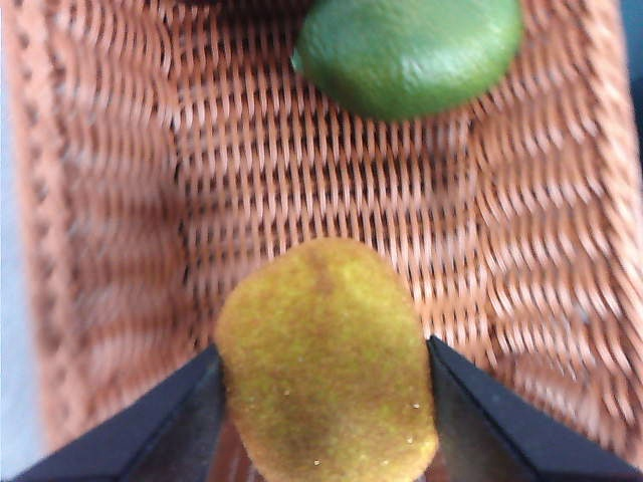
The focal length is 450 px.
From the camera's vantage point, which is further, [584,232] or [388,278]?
[584,232]

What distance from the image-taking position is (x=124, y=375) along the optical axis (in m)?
0.153

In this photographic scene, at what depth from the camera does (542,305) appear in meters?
0.179

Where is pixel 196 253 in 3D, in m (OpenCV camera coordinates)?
(-0.056, 0.005, 0.191)

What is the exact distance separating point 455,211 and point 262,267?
11.4 centimetres

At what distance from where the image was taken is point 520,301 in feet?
0.614

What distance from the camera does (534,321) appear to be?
0.182 meters

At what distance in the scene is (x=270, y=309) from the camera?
10.5cm

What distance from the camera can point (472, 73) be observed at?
162mm

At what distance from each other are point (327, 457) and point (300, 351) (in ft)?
0.078

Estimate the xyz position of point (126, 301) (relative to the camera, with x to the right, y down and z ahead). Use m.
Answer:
(-0.069, 0.021, 0.157)

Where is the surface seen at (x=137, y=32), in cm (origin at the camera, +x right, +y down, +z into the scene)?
(-7.5, -8.2, 17.9)

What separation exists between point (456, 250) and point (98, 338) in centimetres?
14.3

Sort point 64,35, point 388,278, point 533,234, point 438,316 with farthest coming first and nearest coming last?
point 438,316
point 533,234
point 64,35
point 388,278

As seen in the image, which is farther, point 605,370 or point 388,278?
point 605,370

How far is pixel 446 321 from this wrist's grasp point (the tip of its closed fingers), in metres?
0.092

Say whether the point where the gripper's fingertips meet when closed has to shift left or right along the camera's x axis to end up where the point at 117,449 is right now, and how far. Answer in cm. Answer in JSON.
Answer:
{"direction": "left", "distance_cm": 3.5}

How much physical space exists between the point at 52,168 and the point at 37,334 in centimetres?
5.0

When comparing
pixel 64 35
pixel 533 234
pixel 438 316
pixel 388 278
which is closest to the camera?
pixel 388 278

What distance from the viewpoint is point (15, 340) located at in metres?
0.192

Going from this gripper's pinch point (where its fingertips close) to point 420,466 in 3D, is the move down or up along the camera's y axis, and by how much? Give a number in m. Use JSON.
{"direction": "down", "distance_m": 0.022}

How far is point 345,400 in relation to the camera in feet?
0.333

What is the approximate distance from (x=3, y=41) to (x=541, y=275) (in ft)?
0.650

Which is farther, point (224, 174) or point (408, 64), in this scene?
point (224, 174)

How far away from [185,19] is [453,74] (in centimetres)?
11.5

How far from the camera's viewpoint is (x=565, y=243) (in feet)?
0.549

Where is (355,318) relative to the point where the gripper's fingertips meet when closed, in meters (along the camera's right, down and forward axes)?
(0.005, -0.012, -0.021)
